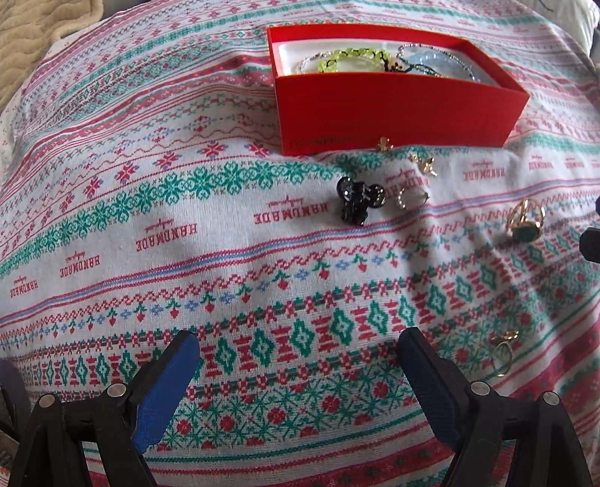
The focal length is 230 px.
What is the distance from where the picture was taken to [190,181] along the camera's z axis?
0.14 meters

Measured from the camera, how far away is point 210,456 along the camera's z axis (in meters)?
0.09

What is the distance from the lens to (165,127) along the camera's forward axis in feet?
0.54

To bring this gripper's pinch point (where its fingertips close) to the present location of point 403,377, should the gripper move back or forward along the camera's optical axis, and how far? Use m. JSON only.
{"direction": "back", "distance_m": 0.026}

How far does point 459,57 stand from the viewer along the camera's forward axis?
16.3cm

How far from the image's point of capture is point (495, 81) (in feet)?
0.48

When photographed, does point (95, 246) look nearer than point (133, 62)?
Yes

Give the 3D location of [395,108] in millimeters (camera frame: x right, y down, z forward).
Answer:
(57, -85, 139)

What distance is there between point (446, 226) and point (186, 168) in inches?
6.07

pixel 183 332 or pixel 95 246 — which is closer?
pixel 183 332

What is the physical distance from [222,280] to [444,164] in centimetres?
15.3

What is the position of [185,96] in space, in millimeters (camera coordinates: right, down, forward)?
(-94, -127, 183)

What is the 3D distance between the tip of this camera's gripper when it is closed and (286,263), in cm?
3.0

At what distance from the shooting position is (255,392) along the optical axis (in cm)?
10.6

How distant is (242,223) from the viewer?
0.467ft

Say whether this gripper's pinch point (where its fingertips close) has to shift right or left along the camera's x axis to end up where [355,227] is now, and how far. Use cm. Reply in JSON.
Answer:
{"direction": "right", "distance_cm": 3.0}

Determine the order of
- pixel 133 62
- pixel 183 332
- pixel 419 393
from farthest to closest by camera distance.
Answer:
pixel 133 62 > pixel 183 332 > pixel 419 393

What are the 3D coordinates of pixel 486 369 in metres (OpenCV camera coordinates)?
(0.091, 0.057, 0.101)

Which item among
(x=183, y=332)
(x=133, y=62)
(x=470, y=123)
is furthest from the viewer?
(x=133, y=62)

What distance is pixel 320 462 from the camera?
0.287 ft

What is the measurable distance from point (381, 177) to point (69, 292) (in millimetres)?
214

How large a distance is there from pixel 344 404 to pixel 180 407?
0.247 feet

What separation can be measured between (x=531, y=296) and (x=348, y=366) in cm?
11.6

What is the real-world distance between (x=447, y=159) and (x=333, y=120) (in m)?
0.08

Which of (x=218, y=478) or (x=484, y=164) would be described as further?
(x=484, y=164)

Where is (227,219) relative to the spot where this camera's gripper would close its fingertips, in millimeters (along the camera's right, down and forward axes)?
(-39, -52, 11)

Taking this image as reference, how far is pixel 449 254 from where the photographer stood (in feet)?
0.44
